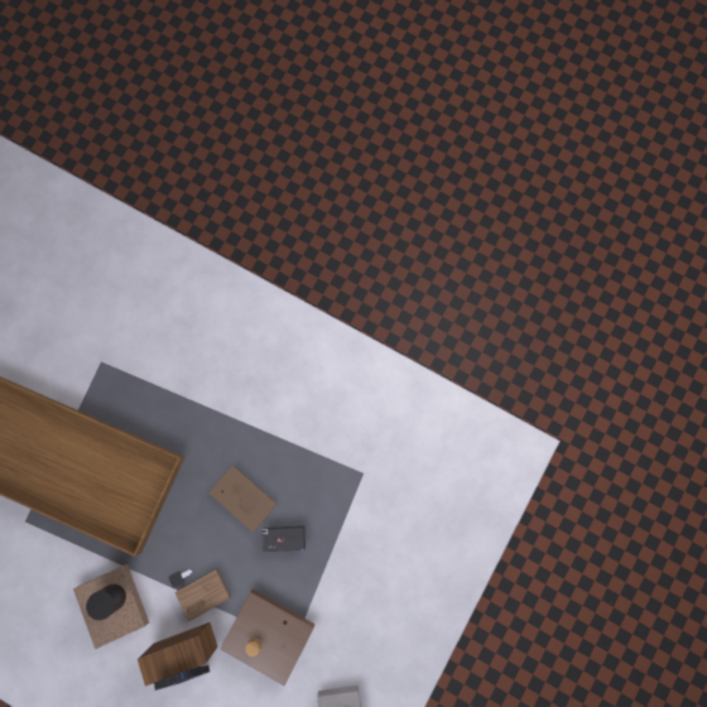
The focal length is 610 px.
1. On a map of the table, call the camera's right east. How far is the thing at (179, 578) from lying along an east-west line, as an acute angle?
28°
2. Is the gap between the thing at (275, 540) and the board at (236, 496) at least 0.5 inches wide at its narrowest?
no
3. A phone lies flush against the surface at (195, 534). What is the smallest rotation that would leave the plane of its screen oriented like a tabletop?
0°
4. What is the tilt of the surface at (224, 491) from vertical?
90°
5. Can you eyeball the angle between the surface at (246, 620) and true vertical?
90°
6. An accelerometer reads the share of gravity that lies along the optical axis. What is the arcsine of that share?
82°
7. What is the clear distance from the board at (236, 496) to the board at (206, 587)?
3.4 inches
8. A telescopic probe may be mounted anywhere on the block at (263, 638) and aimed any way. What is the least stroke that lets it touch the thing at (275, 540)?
2.7 inches
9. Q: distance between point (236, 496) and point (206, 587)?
6.3 inches
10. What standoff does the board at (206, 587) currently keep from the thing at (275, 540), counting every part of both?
3.4 inches
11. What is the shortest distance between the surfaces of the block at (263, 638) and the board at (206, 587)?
1.0 inches
